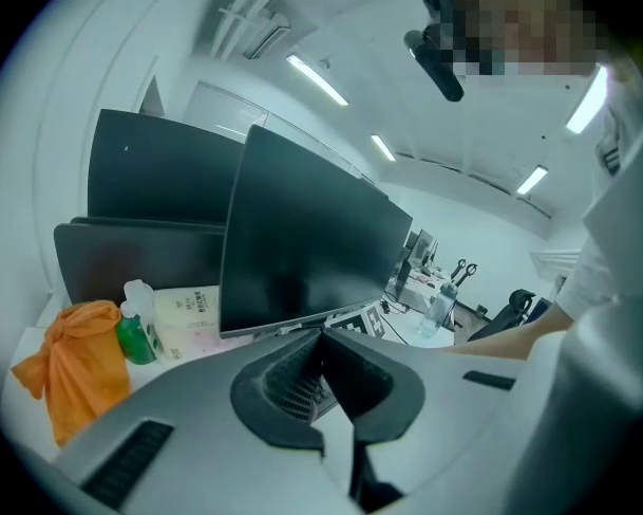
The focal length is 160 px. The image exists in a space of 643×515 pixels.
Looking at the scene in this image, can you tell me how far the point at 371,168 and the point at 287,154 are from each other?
16.680ft

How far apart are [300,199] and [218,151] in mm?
294

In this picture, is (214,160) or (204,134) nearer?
(204,134)

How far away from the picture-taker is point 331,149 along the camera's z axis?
121.10 inches

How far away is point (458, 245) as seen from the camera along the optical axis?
11.342ft

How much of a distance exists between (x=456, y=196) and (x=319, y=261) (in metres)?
5.071

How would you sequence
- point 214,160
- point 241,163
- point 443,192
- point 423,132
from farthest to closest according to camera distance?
1. point 443,192
2. point 423,132
3. point 214,160
4. point 241,163

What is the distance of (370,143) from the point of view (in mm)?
3771

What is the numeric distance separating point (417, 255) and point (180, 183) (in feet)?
5.141

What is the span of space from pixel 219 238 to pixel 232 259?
13.2 cm

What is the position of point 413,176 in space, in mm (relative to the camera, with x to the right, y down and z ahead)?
(2751, -2413, 4074)

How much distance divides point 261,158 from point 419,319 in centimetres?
95.4

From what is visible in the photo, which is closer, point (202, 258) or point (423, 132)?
point (202, 258)

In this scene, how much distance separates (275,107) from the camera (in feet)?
6.395

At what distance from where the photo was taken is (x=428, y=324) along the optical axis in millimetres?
608

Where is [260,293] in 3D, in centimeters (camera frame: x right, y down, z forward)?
(-10.0, 5.9, 24.8)

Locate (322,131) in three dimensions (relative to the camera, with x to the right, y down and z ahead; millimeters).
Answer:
(27, -2564, 2743)

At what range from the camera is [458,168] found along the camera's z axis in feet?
10.557

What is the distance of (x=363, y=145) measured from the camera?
366.2cm

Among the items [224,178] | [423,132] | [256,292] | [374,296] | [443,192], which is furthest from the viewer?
[443,192]

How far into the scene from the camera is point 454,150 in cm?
275.7

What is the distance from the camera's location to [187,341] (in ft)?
0.729

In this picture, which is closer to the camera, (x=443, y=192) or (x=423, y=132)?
(x=423, y=132)
